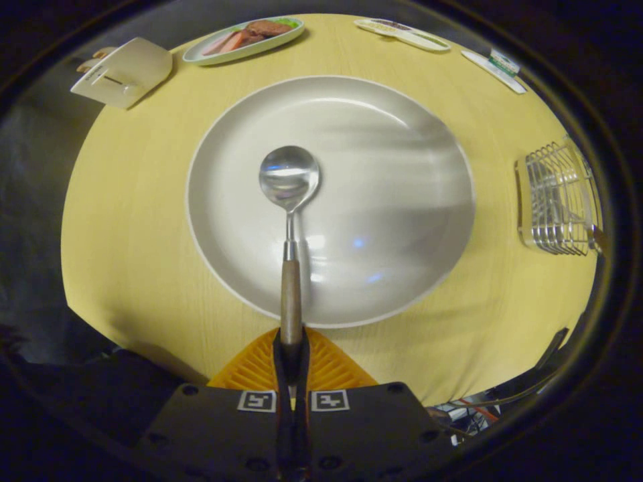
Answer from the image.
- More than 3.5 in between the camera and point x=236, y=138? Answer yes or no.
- yes
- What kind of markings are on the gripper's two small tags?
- black and white square patterns
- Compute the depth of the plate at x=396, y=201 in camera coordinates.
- 6.1 in
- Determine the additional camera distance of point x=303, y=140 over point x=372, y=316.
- 1.4 in
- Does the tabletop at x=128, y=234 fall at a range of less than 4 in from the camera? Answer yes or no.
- no
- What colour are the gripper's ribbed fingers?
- orange-yellow
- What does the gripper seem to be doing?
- holding a spoon over a plate
